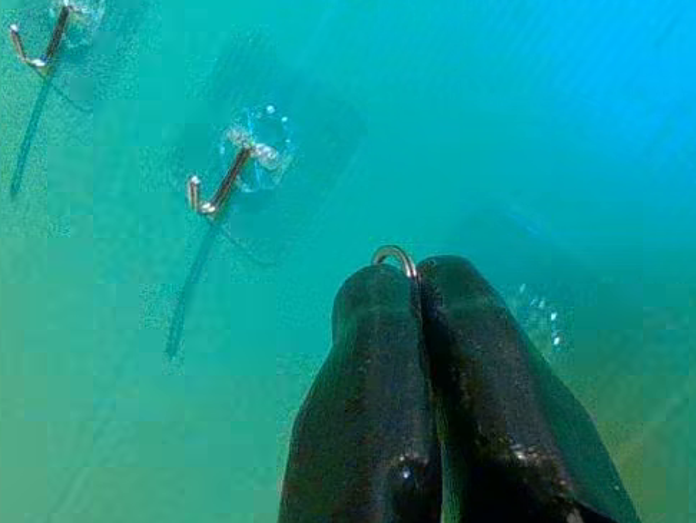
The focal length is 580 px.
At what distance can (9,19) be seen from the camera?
205 millimetres

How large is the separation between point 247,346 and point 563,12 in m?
0.12

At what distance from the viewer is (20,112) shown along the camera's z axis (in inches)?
8.13

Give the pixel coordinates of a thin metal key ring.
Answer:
[397,254]

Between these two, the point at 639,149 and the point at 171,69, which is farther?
the point at 171,69

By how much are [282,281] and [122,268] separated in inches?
2.46

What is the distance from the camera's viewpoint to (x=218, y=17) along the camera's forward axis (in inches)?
6.50

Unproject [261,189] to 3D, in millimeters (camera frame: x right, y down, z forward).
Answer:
(-25, -20, 166)

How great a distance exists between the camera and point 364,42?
0.15 m

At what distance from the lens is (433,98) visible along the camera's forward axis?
0.14 metres

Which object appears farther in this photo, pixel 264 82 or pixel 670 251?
pixel 264 82

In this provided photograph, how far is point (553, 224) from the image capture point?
0.428ft

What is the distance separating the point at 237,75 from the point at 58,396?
13.3 centimetres

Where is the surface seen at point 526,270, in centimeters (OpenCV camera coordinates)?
(4.2, 0.2, 13.4)

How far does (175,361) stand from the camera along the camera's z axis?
18.9 centimetres

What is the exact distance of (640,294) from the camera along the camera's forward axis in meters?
0.12

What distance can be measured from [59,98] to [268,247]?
0.10m
